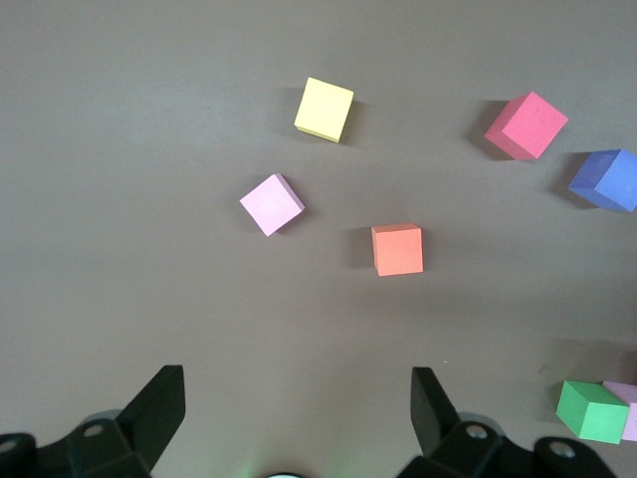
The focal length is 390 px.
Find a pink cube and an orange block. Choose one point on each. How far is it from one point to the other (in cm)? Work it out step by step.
Pink cube: at (528, 124), depth ≈ 48.7 cm
Orange block: at (396, 241), depth ≈ 51.8 cm
Gap in the image plane ≈ 21.9 cm
Depth gap = 51.8 - 48.7 = 3.1 cm
Distance = √(gap in the image plane² + depth gap²) = √(21.9² + 3.1²) = 22.1 cm
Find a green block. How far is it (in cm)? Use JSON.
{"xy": [595, 415], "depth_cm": 55.9}
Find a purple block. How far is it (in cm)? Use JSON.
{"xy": [615, 387], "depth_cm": 59.6}
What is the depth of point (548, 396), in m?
0.621
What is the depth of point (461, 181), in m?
0.563
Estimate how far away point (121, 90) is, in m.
0.555
